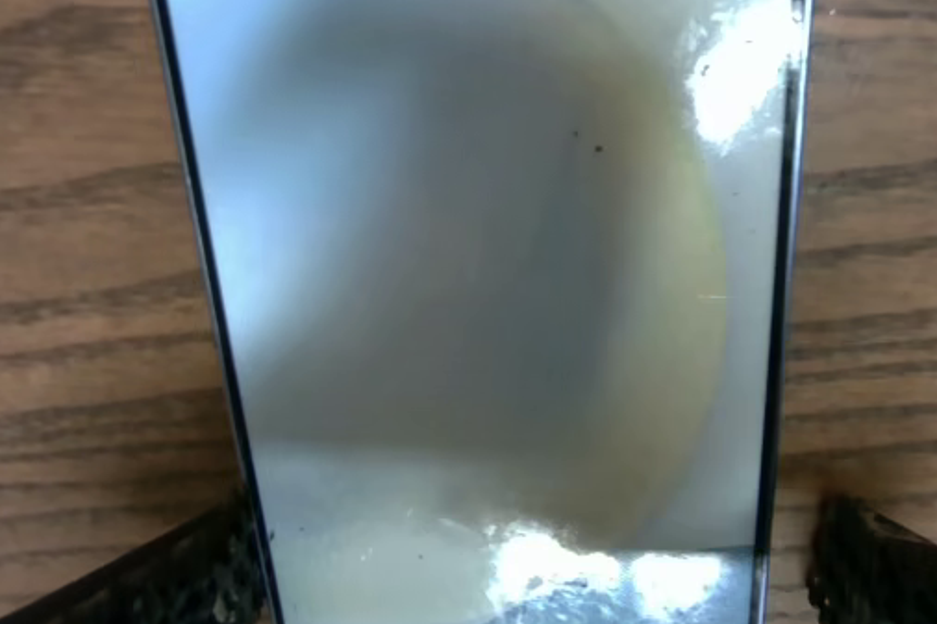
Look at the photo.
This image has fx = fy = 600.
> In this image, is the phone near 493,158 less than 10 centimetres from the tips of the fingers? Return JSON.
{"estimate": true}
